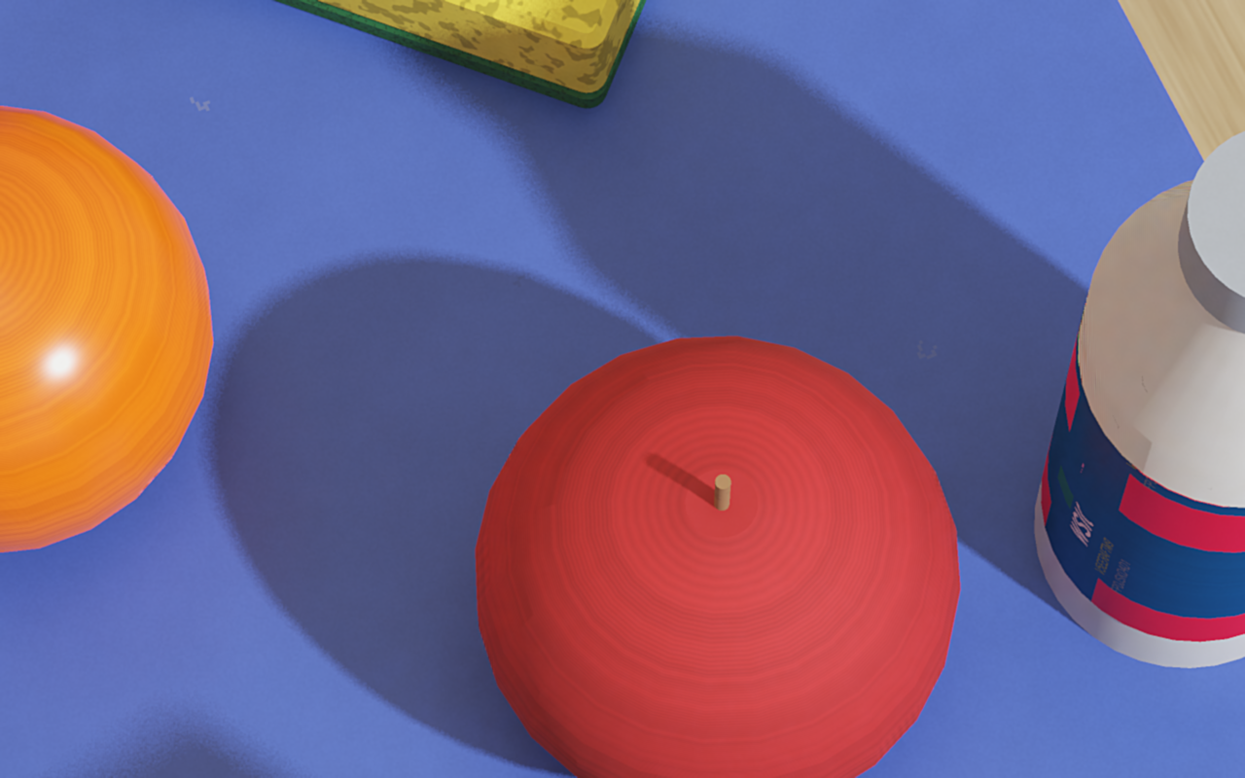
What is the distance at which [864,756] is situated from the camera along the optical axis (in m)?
0.76

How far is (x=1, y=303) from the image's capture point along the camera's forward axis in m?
0.76

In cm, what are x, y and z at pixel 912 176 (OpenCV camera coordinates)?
(5.3, -3.9, 84.4)

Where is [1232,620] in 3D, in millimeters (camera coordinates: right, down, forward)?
(104, 40, 786)

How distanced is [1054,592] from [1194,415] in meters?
0.11

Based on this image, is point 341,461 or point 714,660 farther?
point 341,461

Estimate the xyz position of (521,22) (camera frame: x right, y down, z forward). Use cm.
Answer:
(-1.8, -6.6, 82.4)

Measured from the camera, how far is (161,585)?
2.674ft

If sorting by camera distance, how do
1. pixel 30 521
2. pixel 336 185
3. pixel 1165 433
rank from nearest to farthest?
pixel 1165 433 → pixel 30 521 → pixel 336 185

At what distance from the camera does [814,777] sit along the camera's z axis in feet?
2.48

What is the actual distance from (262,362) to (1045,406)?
0.463 feet

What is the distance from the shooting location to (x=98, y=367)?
764 millimetres

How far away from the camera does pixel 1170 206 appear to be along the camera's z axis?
72.0 centimetres

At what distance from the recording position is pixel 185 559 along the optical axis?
81.7 centimetres

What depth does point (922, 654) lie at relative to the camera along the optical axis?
0.76 meters

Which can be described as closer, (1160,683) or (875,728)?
(875,728)

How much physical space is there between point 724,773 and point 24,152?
157mm

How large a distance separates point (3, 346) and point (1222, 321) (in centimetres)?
20.3

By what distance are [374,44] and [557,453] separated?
0.421 ft

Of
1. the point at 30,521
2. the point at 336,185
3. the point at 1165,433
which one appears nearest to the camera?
the point at 1165,433

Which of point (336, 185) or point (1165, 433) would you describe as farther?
point (336, 185)

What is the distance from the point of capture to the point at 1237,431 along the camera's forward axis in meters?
0.71

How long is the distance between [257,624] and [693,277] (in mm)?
102
